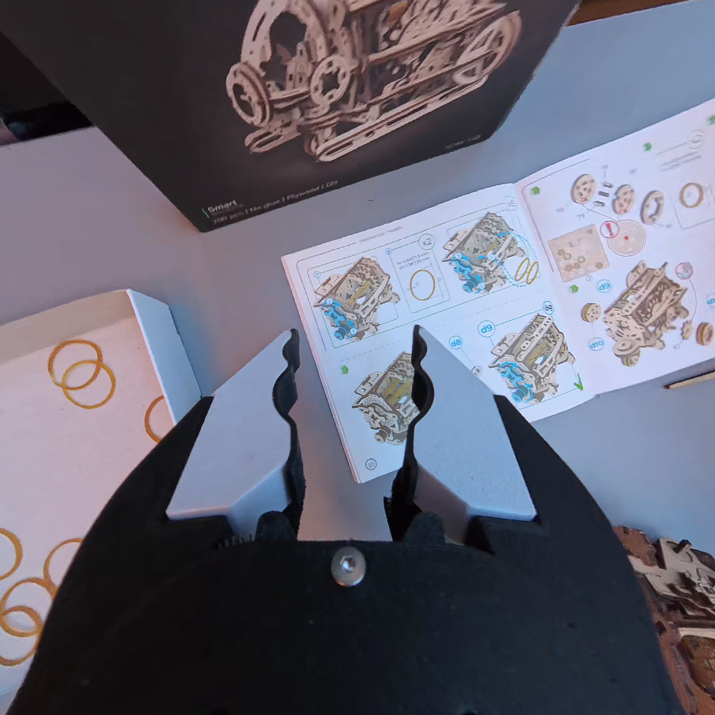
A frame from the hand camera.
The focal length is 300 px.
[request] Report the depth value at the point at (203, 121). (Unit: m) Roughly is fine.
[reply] About 0.11m
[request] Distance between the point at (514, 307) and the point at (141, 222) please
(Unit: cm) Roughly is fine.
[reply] About 23cm
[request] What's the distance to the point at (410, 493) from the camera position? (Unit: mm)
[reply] About 79mm
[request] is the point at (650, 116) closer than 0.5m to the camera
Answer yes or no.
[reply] Yes
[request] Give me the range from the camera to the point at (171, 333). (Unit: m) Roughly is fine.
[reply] About 0.17m
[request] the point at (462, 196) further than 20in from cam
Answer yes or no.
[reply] No
